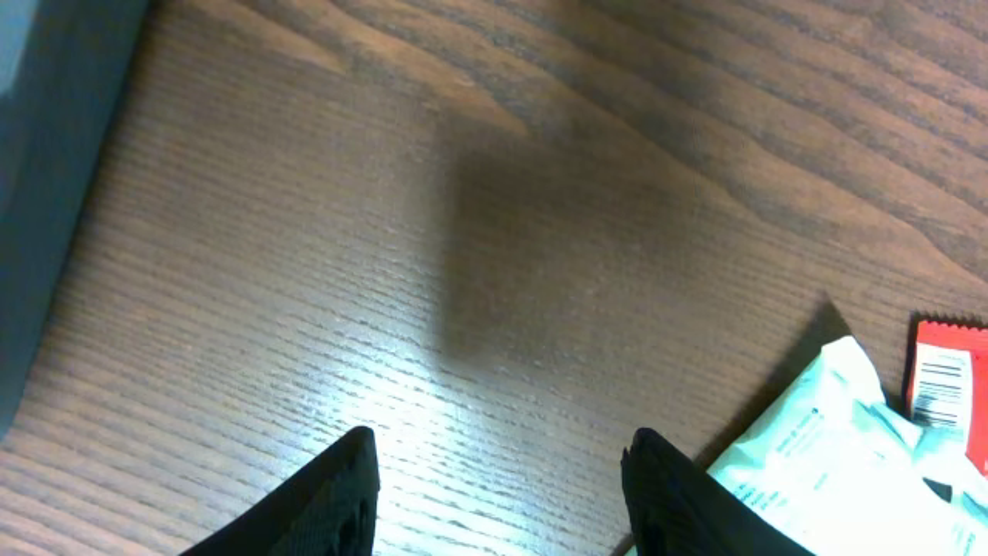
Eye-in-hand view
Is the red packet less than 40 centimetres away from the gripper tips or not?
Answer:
yep
